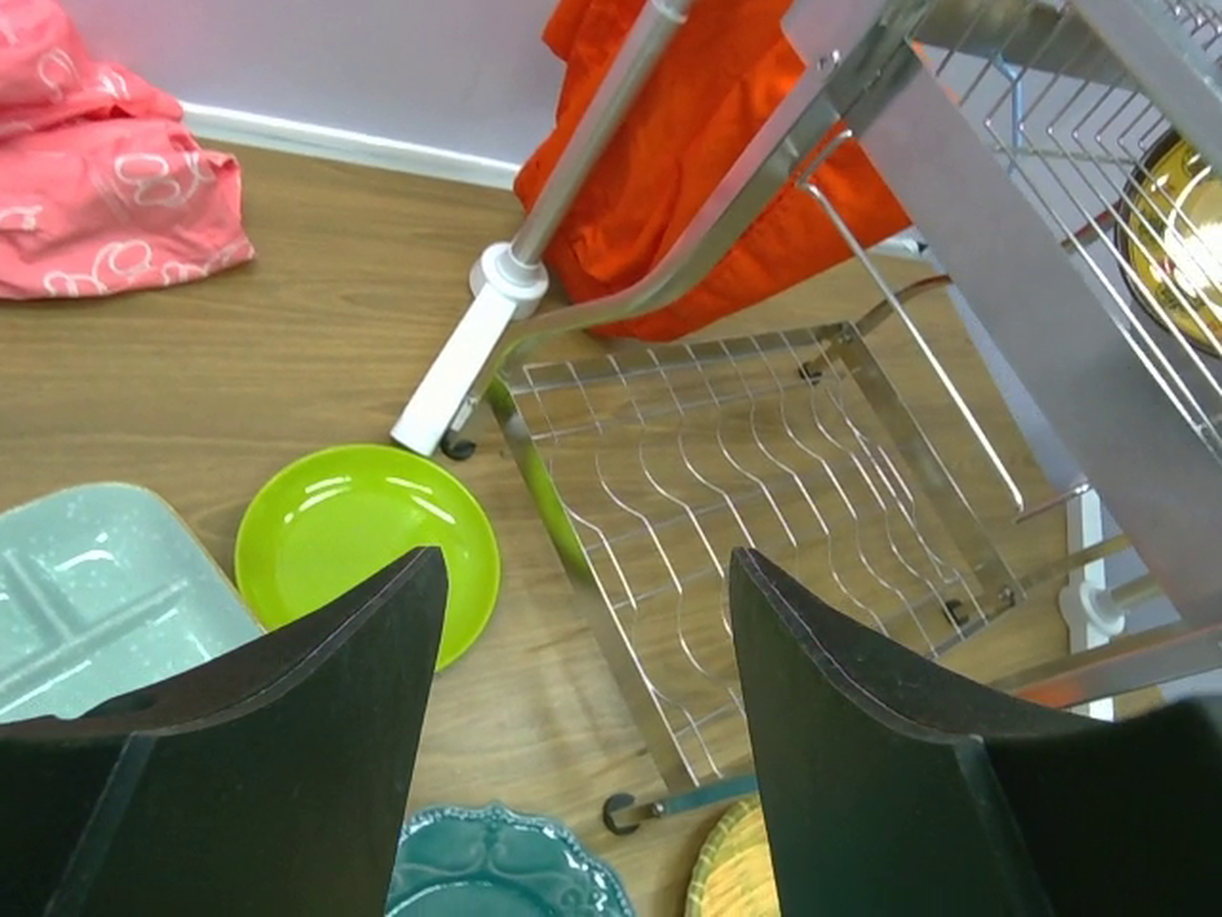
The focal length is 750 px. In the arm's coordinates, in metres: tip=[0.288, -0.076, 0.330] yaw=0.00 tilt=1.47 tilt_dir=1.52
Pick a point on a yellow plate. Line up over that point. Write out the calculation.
Yellow plate: at (1169, 234)
Going straight down, the gripper lands at: (338, 803)
Error right in the image: about 0.321 m
Error up in the image: about 0.250 m
Image right, in the arm's axes = (cos(yaw), sin(yaw)) = (cos(0.00), sin(0.00)) = (1.000, 0.000)
Image up, in the arm's axes = (-sin(yaw), cos(yaw)) = (0.000, 1.000)
Move = error right * image right + error up * image up = 0.321 * (1.000, 0.000) + 0.250 * (0.000, 1.000) = (0.321, 0.250) m
New position = tip + move = (0.288, -0.076) + (0.321, 0.250) = (0.609, 0.174) m
Length of the move = sqrt(0.321^2 + 0.250^2) = 0.407 m
Lined up before moving (within 0.02 m)? 0.407 >= 0.02, so no
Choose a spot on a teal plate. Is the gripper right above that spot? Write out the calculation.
Teal plate: at (493, 860)
Going straight down, the gripper lands at: (338, 803)
Error right in the image: about 0.082 m
Error up in the image: about -0.024 m
Image right, in the arm's axes = (cos(yaw), sin(yaw)) = (cos(0.00), sin(0.00)) = (1.000, 0.000)
Image up, in the arm's axes = (-sin(yaw), cos(yaw)) = (0.000, 1.000)
Move = error right * image right + error up * image up = 0.082 * (1.000, 0.000) + (-0.024) * (0.000, 1.000) = (0.082, -0.024) m
New position = tip + move = (0.288, -0.076) + (0.082, -0.024) = (0.370, -0.100) m
Length of the move = sqrt(0.082^2 + (-0.024)^2) = 0.085 m
Lined up (within 0.02 m)? 0.085 >= 0.02, so no
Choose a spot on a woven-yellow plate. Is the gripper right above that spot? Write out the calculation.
Woven-yellow plate: at (732, 877)
Going straight down, the gripper lands at: (338, 803)
Error right in the image: about 0.232 m
Error up in the image: about -0.027 m
Image right, in the arm's axes = (cos(yaw), sin(yaw)) = (cos(0.00), sin(0.00)) = (1.000, 0.000)
Image up, in the arm's axes = (-sin(yaw), cos(yaw)) = (0.000, 1.000)
Move = error right * image right + error up * image up = 0.232 * (1.000, 0.000) + (-0.027) * (0.000, 1.000) = (0.232, -0.027) m
New position = tip + move = (0.288, -0.076) + (0.232, -0.027) = (0.520, -0.103) m
Length of the move = sqrt(0.232^2 + (-0.027)^2) = 0.234 m
Lined up (within 0.02 m)? 0.234 >= 0.02, so no
